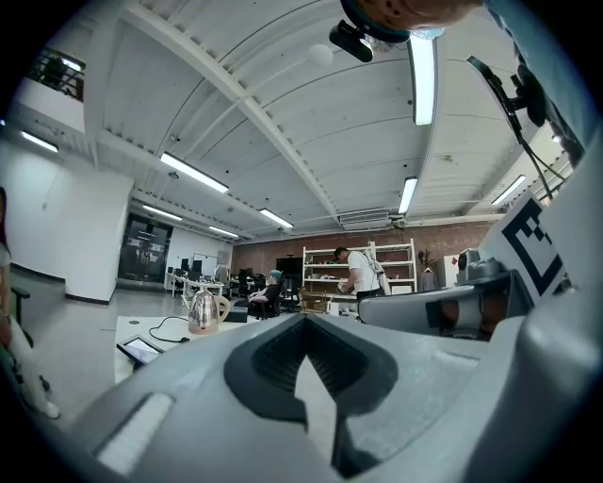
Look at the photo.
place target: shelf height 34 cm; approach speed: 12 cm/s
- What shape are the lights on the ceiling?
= Long and rectangular
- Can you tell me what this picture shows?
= A fisheye view past a grey gripper shows a large room with a metallic kettle on a white table, a few people, shelves against a brick-coloured wall and strip lights on a white ceiling.
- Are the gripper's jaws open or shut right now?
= Open, at least partly
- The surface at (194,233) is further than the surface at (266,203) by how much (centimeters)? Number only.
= 114
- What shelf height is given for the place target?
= 34 cm
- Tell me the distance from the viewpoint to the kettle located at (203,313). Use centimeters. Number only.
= 57
